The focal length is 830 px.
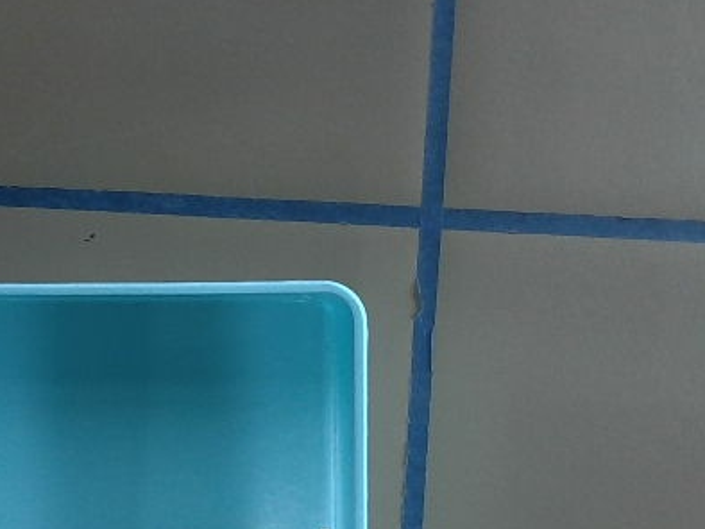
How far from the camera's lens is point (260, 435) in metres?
0.391

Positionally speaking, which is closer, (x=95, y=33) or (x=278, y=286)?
(x=278, y=286)

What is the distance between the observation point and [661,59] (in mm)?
400

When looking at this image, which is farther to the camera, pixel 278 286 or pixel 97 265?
pixel 97 265

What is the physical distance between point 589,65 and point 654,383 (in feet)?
0.506

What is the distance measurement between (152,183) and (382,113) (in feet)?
0.374

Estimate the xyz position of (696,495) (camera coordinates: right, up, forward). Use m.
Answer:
(0.165, -0.111, 0.402)

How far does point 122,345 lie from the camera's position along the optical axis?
1.277ft

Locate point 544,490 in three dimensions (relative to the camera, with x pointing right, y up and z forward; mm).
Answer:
(92, -109, 399)

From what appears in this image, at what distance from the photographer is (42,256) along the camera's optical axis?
39.1cm

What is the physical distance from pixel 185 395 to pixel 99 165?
118 mm

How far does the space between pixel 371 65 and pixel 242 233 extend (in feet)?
0.329

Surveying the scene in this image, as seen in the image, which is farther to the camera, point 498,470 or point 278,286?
point 498,470

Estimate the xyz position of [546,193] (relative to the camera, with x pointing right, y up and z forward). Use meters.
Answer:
(0.092, 0.033, 0.399)

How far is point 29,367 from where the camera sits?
1.271ft

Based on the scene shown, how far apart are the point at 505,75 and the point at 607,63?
0.048 m

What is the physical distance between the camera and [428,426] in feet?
1.304

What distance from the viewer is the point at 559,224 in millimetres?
399

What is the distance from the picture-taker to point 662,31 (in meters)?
0.400

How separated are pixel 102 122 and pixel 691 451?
12.68 inches

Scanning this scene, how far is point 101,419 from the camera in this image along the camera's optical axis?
389 mm
